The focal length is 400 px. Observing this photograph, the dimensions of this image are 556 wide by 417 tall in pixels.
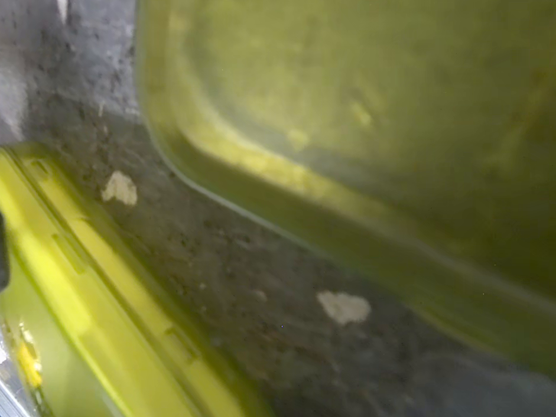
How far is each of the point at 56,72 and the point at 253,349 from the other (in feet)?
0.240

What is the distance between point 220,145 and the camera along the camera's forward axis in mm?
67

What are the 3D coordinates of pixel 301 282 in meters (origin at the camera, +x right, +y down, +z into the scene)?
(0.003, 0.012, 0.074)

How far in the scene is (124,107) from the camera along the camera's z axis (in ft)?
0.252

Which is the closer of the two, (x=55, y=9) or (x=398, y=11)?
(x=398, y=11)

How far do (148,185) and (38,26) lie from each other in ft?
0.140

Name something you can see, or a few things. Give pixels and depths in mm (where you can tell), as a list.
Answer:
- open lid (463, 75): 50 mm
- box (126, 351)

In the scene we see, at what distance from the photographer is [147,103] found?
72mm

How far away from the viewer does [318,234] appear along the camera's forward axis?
6.6 cm

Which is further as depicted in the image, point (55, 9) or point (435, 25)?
point (55, 9)

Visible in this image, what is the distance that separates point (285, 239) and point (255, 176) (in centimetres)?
1.2

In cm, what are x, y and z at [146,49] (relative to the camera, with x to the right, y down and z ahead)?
(-2.3, -2.7, 6.8)

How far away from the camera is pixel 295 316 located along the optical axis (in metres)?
0.078

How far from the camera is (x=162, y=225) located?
0.280 ft

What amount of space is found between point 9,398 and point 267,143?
26.8 centimetres

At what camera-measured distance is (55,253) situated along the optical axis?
71 mm

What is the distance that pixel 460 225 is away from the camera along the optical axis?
0.057 m

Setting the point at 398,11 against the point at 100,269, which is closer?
the point at 398,11
